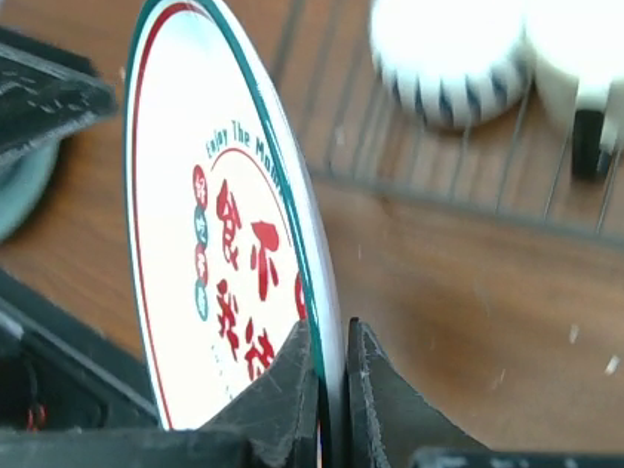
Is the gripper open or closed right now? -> The gripper is closed on the edge of the item it's holding.
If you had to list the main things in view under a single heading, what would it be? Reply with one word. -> Tableware
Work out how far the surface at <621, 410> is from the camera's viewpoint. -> The surface at <621, 410> sits about 323mm away.
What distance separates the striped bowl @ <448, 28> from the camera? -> Depth: 324mm.
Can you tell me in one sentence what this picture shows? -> A gripper is holding a white plate with red characters and a green rim above a brown wooden surface, with white bowls on a wire rack behind it.
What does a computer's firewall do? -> Filters network traffic
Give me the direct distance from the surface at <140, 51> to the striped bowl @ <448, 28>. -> Roughly 181mm.
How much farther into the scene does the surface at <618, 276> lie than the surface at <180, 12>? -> Roughly 154mm.
